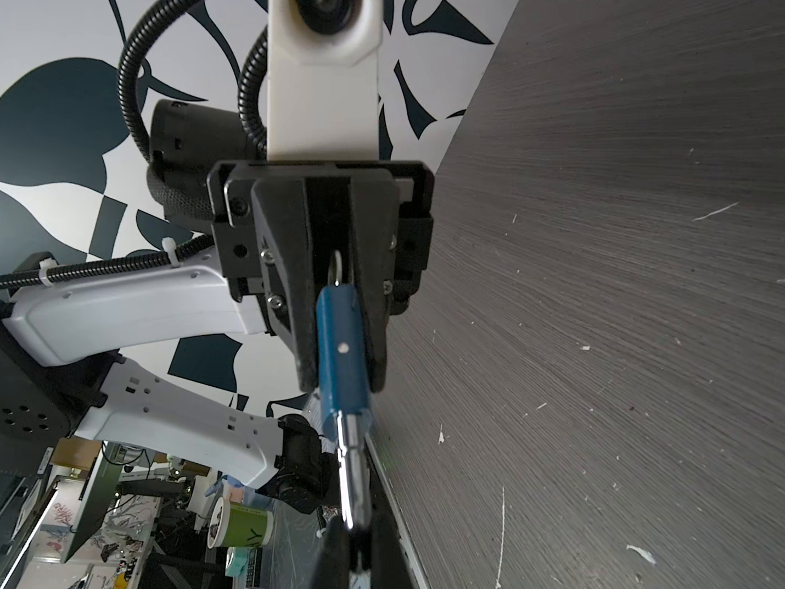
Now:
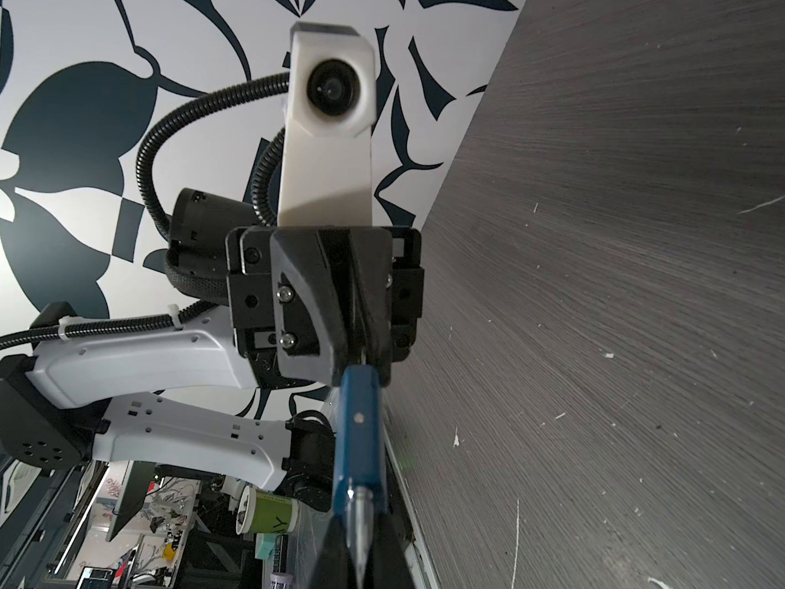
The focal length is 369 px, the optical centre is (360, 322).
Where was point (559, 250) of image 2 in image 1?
[537, 255]
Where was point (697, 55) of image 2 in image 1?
[654, 88]
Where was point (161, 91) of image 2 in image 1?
[151, 92]
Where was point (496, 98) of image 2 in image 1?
[474, 121]
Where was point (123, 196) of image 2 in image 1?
[105, 194]
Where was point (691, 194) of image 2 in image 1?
[653, 205]
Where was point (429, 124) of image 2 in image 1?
[411, 142]
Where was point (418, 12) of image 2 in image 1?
[403, 38]
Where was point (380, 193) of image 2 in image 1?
hidden
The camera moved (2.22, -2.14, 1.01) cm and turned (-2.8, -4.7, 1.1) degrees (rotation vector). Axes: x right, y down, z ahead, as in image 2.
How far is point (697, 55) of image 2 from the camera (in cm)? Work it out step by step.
Match in image 1: (654, 88)
Lens distortion: small, but non-square pixels can throw off triangulation
Estimated depth ~ 27.6 cm
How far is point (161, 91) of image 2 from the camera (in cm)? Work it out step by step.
Match in image 1: (151, 92)
Lens distortion: small, but non-square pixels can throw off triangulation
Estimated depth ~ 54.3 cm
